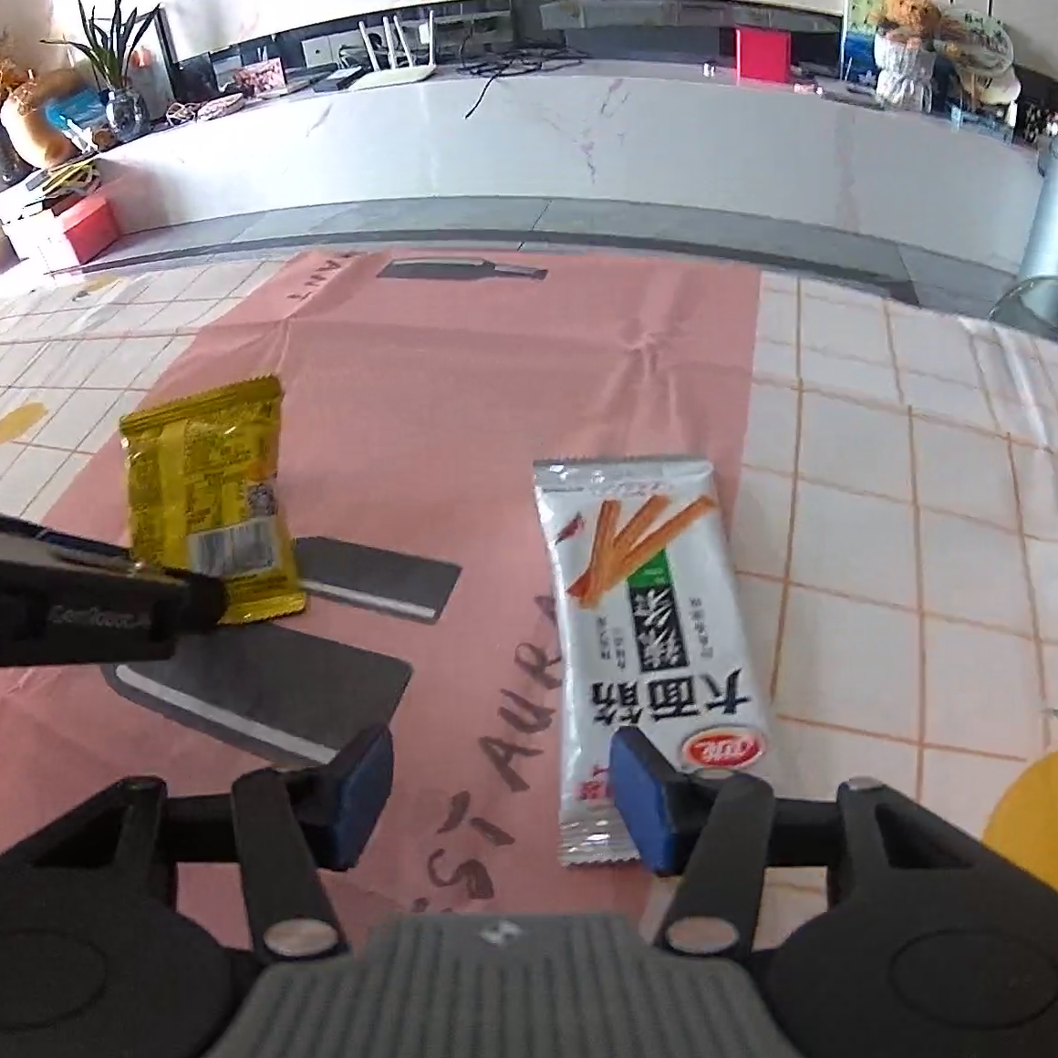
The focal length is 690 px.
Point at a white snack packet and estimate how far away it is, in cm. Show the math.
Position in the image: (652, 632)
Edges: (565, 662), (749, 650)
Apparent span = √((749 − 565)² + (662 − 650)²) = 184 px
Physical span ≈ 5.2 cm
Distance = focal length × physical span / apparent span = 690 × 5.2 / 184 = 19.5 cm
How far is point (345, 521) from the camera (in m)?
0.24
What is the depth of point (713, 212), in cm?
129.4
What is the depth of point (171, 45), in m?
1.41
